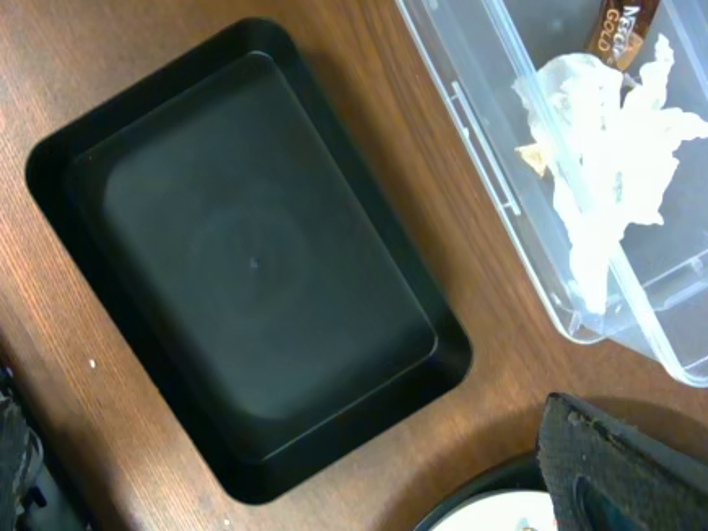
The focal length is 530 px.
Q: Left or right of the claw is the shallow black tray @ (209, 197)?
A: Left.
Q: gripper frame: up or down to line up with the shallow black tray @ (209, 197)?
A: Down.
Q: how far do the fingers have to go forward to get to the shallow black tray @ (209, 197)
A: Approx. 269mm.
